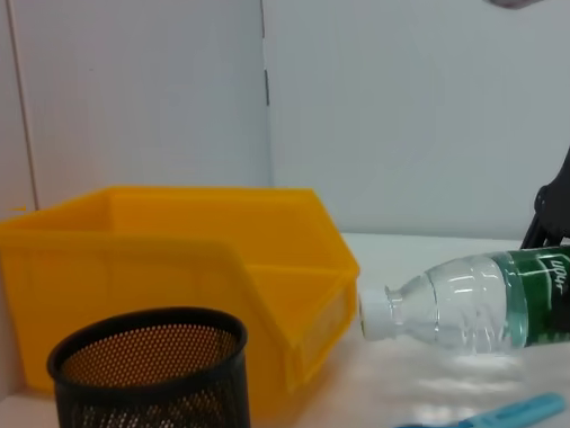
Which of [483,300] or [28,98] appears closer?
[483,300]

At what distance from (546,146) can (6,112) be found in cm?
53.9

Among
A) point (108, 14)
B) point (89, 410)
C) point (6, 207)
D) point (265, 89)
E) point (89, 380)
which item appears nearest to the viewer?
point (89, 410)

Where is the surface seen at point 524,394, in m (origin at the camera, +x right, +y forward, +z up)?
(0.150, 0.432, -0.113)

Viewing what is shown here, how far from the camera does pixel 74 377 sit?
0.995ft

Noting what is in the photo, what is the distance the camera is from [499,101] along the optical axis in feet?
2.435

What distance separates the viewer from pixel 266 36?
82.8cm

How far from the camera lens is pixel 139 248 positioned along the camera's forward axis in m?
0.408

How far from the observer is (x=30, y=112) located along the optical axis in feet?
1.606

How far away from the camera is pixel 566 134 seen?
72.4 centimetres

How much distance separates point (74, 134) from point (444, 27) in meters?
0.423

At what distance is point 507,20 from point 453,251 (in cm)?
25.2

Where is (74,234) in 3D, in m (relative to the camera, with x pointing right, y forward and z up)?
(-0.128, 0.427, -0.013)

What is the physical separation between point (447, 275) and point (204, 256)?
143 millimetres

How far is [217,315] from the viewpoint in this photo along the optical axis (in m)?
0.320

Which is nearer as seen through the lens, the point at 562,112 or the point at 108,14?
the point at 108,14

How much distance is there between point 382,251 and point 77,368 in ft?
1.596

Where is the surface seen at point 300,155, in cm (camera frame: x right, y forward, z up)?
(1.9, 85.4, 7.3)

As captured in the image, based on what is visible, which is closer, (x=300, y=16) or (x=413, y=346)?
(x=413, y=346)

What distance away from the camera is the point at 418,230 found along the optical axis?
0.817 metres

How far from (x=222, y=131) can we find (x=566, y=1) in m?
0.381

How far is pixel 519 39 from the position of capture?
71.9 centimetres

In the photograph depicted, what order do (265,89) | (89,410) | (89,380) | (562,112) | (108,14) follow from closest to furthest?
1. (89,410)
2. (89,380)
3. (108,14)
4. (562,112)
5. (265,89)
